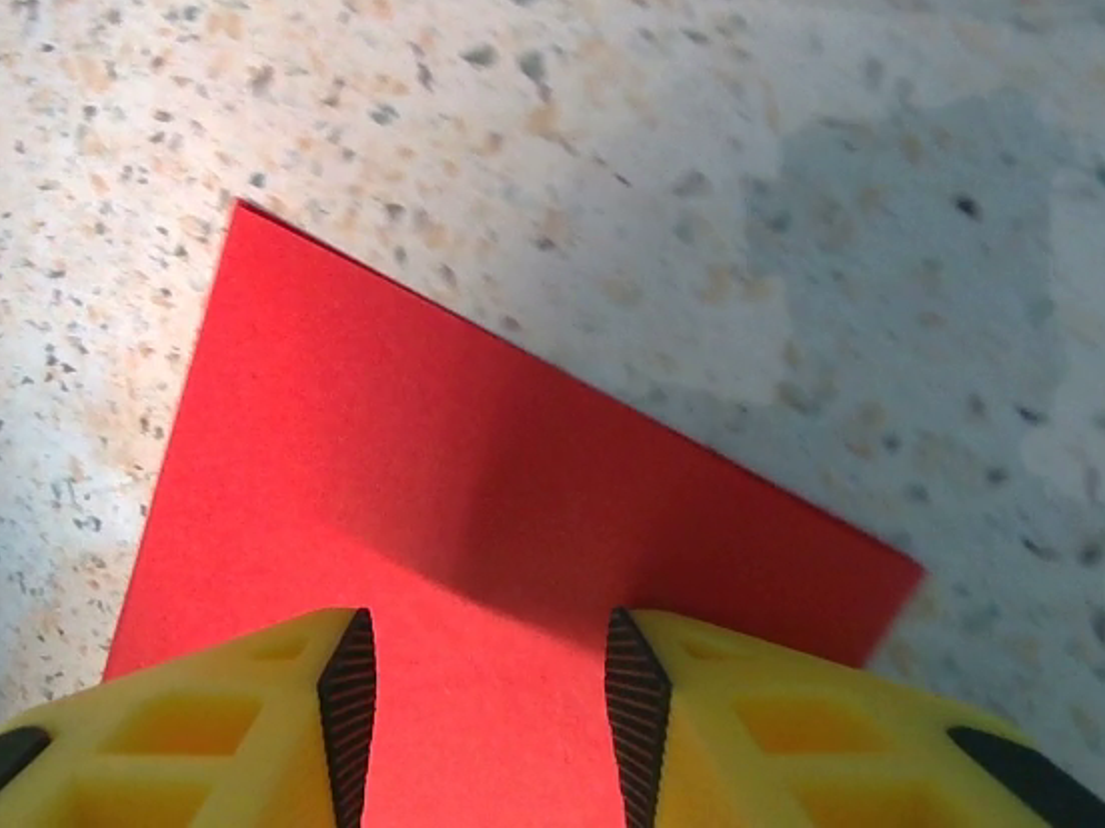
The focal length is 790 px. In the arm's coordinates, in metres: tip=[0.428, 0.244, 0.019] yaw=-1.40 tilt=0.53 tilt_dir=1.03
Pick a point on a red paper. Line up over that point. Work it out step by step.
Red paper: at (371, 453)
Where the gripper would land: (516, 618)
Offset right in the image ≈ -0.021 m
Offset up in the image ≈ 0.021 m
Image right, in the arm's axes = (cos(yaw), sin(yaw)) = (cos(-1.40), sin(-1.40)) = (0.170, -0.985)
Image up, in the arm's axes = (-sin(yaw), cos(yaw)) = (0.985, 0.170)
Move = offset right × image right + offset up × image up = -0.021 × (0.170, -0.985) + 0.021 × (0.985, 0.170) = (0.017, 0.024) m
Goal = tip + move = (0.428, 0.244) + (0.017, 0.024) = (0.445, 0.268) m
Length of the move = √(0.017² + 0.024²) = 0.029 m
Lined up to begin with (within 0.02 m)? 0.029 ≥ 0.02, so no
